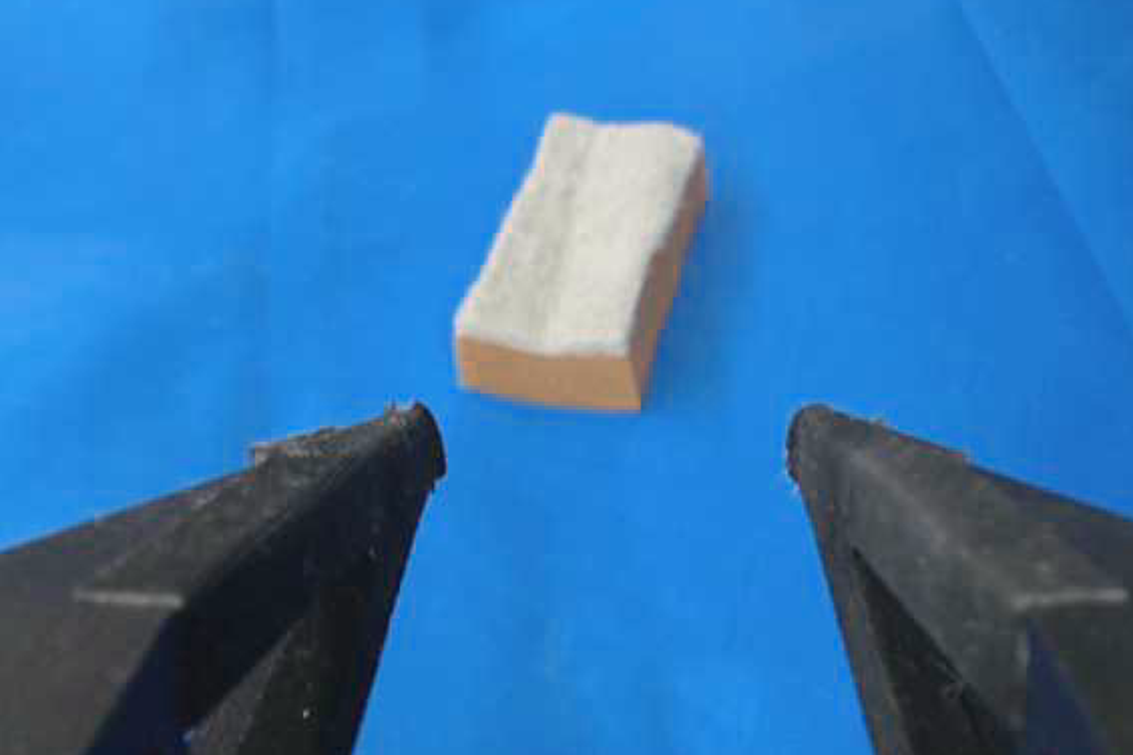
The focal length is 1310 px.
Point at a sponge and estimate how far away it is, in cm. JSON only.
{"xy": [557, 322], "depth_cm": 40.0}
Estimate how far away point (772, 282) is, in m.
0.436
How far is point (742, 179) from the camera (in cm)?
47.1
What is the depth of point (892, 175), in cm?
46.5
